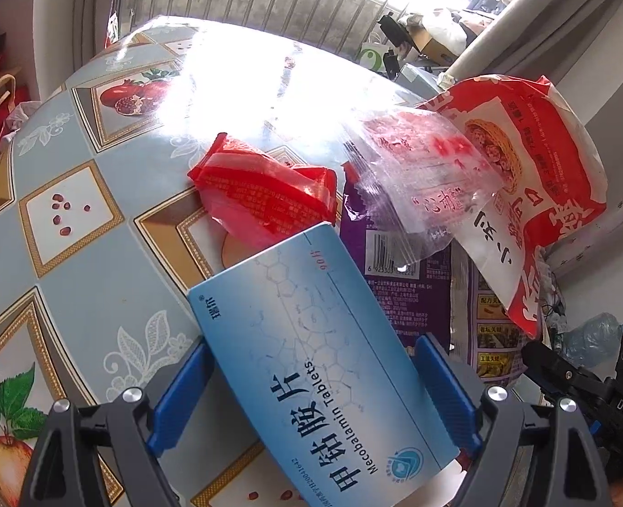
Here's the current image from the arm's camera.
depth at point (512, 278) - 14.3 centimetres
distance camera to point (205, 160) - 17.3 centimetres
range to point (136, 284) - 12.8 centimetres
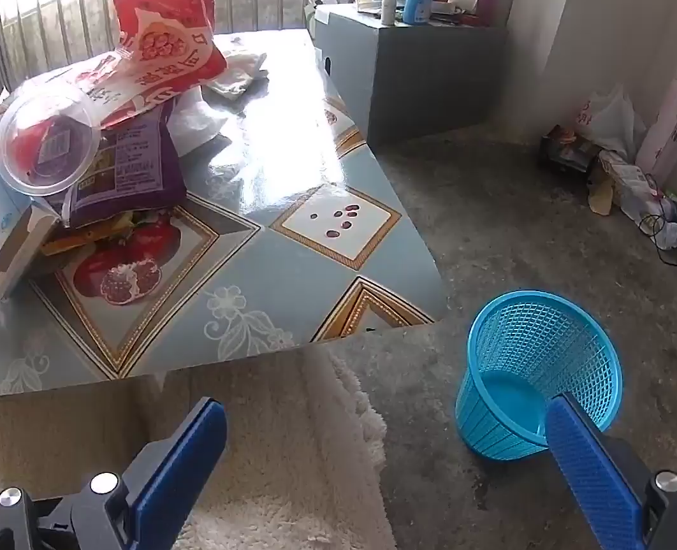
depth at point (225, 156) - 31.3 centimetres
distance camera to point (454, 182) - 109.5 centimetres
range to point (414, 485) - 56.9 centimetres
